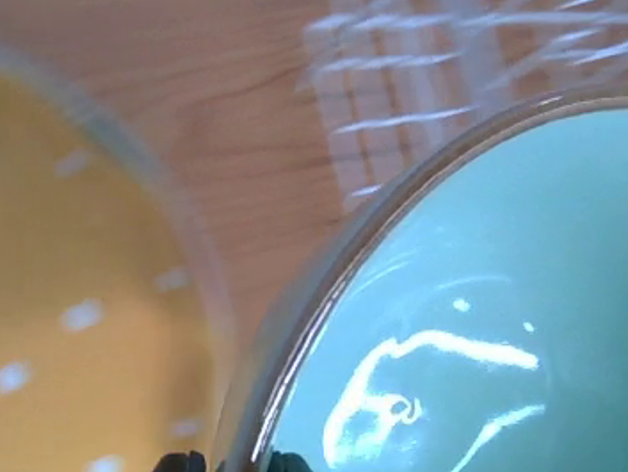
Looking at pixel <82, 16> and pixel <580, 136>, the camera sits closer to pixel <580, 136>.
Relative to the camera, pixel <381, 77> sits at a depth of 363 mm.
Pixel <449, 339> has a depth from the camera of 126 mm.
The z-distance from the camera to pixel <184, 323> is 212 mm.
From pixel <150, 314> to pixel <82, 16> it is 140 mm.
